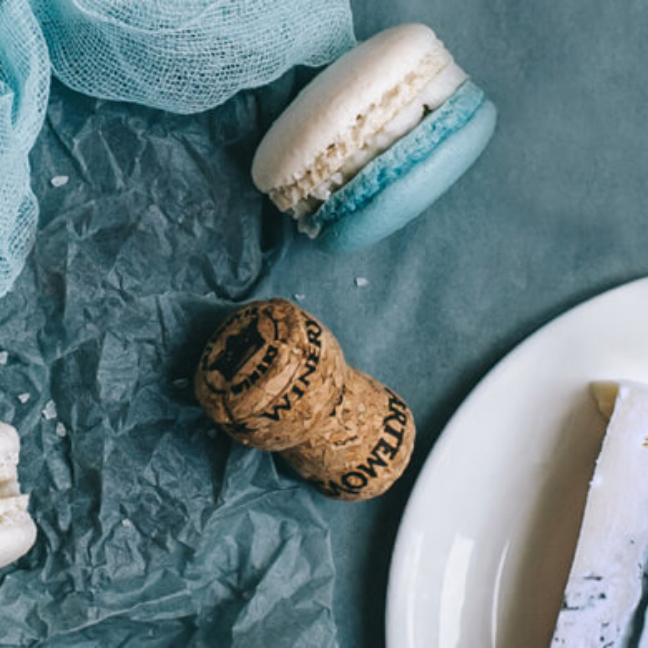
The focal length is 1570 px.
To grasp the champagne cork, the gripper must open about 25 millimetres.
At its longest, the champagne cork measures roughly 47 millimetres.
Seen from the camera, the champagne cork lies at a depth of 306 millimetres.
